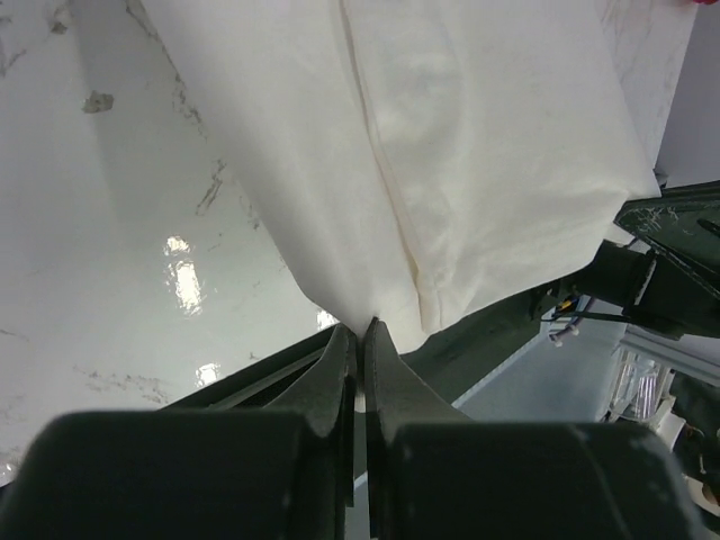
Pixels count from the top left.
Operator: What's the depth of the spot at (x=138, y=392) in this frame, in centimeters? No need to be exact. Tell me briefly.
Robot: The camera is separated from the spot at (x=138, y=392) by 20cm.
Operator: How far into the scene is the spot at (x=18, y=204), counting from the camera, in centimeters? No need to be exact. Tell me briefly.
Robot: From where the picture was taken, the spot at (x=18, y=204) is about 15cm away.
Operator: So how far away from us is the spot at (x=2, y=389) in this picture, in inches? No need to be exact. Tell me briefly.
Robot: The distance between the lens and the spot at (x=2, y=389) is 6in.
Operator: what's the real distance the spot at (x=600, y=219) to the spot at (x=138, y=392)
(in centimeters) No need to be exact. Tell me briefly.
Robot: A straight line from the spot at (x=600, y=219) to the spot at (x=138, y=392) would be 24cm long.
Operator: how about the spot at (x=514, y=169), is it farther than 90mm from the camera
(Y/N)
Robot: Y
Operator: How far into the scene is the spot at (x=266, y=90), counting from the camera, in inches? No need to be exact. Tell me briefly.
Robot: The spot at (x=266, y=90) appears at a camera distance of 6in.
